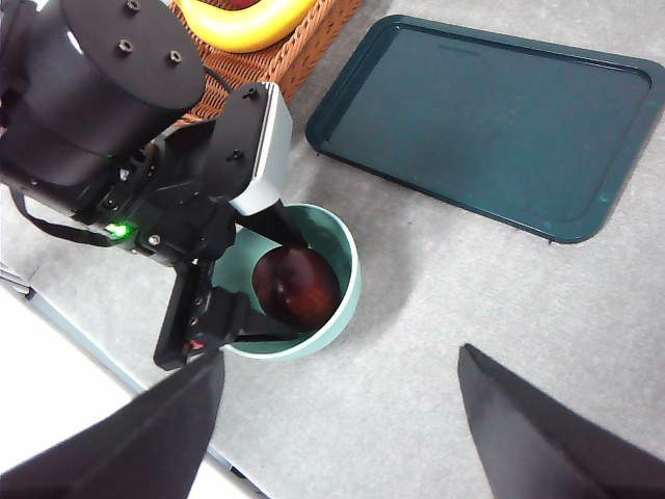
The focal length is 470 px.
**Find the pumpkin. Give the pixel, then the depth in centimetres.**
no pumpkin visible

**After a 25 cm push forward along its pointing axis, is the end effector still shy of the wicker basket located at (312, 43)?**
yes

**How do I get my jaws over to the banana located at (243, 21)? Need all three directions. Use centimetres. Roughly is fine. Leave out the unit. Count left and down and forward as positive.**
+10, -11, +42

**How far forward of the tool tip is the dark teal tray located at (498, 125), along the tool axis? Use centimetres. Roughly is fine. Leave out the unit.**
29

